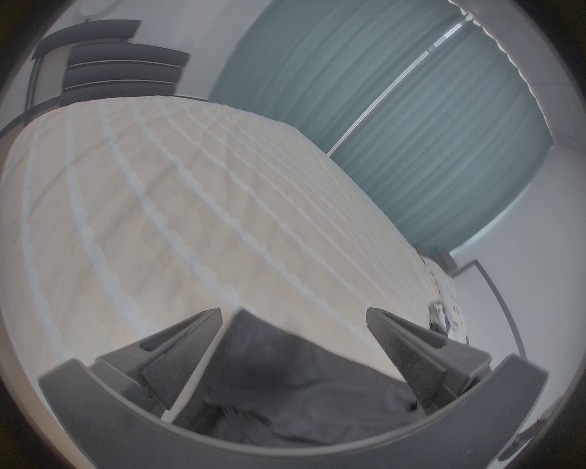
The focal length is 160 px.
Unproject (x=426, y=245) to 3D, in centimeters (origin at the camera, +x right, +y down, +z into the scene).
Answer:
(148.1, 12.6, 143.1)

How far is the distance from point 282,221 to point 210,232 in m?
0.133

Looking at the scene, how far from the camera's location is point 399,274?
1.709 feet

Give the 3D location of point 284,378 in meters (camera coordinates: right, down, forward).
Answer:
(-0.008, 0.143, 0.123)

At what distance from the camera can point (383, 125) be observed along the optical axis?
107.1cm

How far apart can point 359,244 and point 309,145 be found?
792 mm

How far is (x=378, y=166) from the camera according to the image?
126.0 centimetres

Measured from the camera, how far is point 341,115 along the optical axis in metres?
1.163

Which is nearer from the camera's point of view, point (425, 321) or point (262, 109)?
point (425, 321)

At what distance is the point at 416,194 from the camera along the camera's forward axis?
1.232 m

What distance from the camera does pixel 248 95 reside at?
1325mm

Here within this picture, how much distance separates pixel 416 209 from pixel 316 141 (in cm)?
116.9

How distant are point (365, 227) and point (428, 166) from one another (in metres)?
1.209

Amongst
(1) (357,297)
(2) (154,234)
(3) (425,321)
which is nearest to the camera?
(2) (154,234)

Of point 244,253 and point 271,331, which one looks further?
point 244,253

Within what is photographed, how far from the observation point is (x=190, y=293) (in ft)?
0.427

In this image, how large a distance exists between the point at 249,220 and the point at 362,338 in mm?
268

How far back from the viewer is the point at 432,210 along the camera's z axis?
1.232 m

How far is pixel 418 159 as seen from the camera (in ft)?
3.566

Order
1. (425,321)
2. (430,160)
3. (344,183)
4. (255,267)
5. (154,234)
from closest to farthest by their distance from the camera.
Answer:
(154,234) < (255,267) < (425,321) < (344,183) < (430,160)

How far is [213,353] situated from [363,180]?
157.9 centimetres

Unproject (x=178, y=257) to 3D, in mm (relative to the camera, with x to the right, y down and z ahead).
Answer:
(-118, 24, 142)

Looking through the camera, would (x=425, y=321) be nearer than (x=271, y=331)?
No
